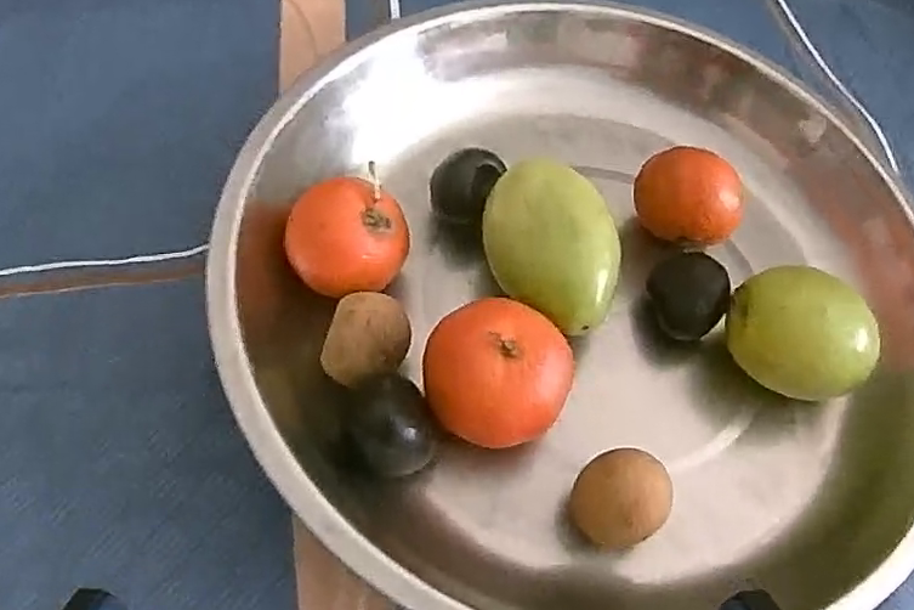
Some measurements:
**Which of the steel plate or the little brown ball is the shorter distance from the camera?**
The little brown ball

**depth from camera for the plum**
0.186 meters

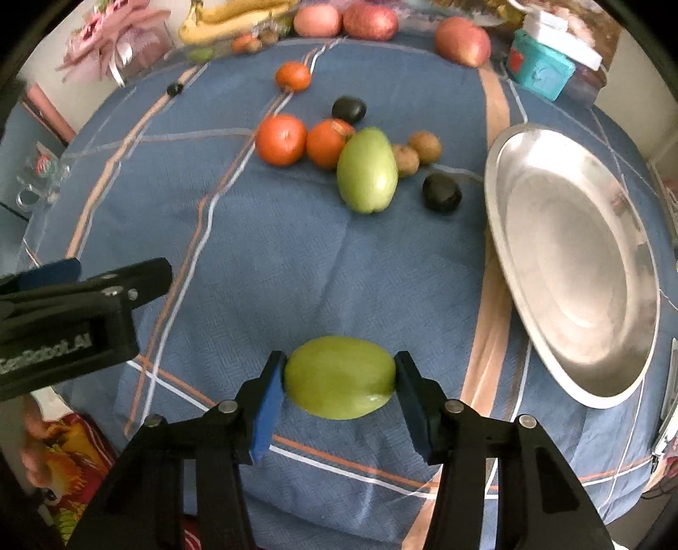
**Which of the blue striped tablecloth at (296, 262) or the green fruit is the shorter distance from the camera?**
The green fruit

